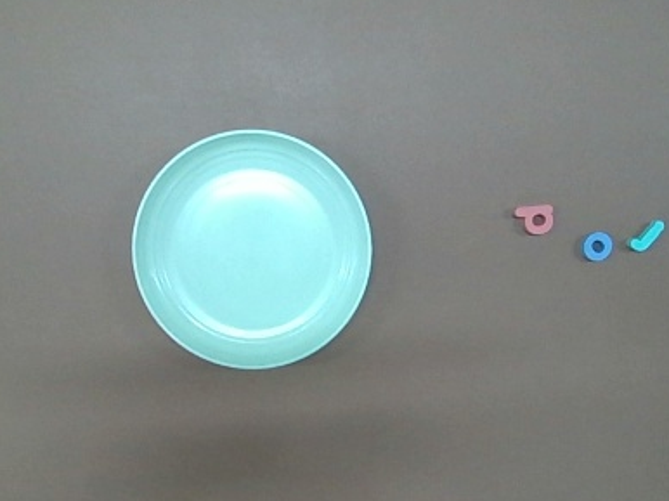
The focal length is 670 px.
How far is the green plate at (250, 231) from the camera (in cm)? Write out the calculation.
Physical span ≈ 19.7 cm
Edge pixels: (251, 130), (251, 368)
Apparent span = 368 − 130 = 238 px
Distance = focal length × physical span ÷ apparent span = 670 × 19.7 ÷ 238 = 55.5 cm
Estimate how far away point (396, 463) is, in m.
0.610
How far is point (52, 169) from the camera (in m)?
0.567
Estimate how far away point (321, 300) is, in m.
0.576
